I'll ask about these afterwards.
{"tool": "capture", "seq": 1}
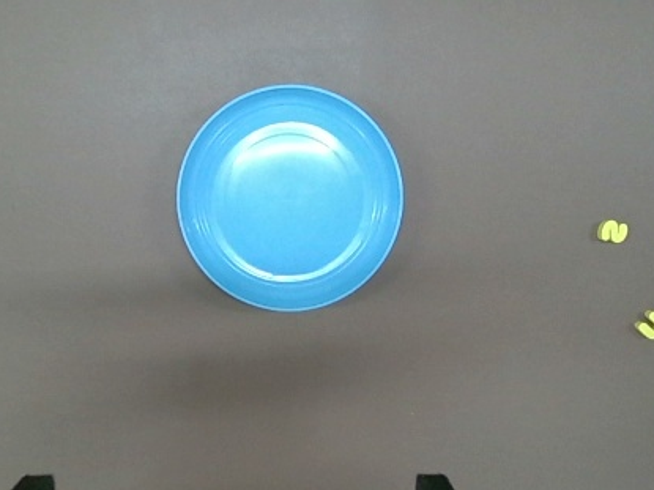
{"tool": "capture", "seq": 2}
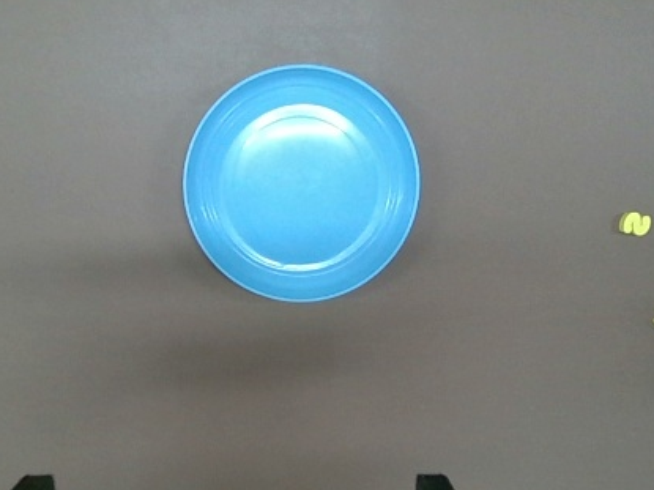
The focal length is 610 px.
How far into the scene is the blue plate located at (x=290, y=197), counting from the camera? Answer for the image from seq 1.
0.548 metres.
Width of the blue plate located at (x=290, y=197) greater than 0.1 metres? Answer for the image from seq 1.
Yes.
